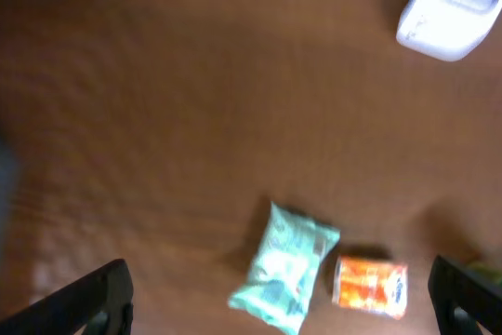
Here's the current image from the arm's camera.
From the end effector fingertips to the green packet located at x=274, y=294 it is 25 centimetres.
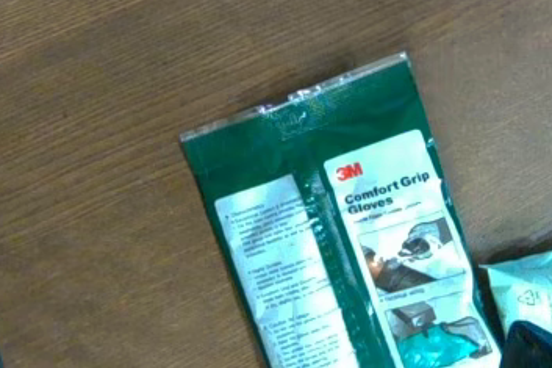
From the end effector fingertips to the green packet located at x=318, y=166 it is 21 centimetres.
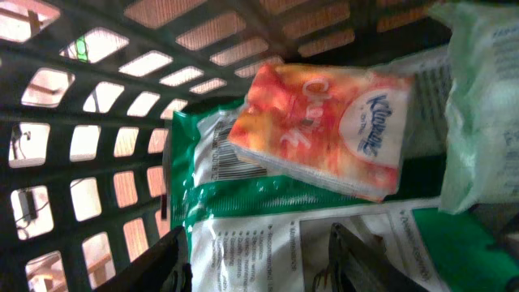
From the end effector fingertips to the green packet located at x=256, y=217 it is 4 centimetres.
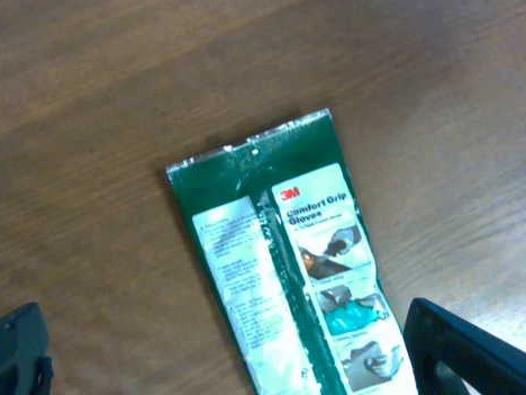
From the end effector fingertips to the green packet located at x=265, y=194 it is 21 centimetres.
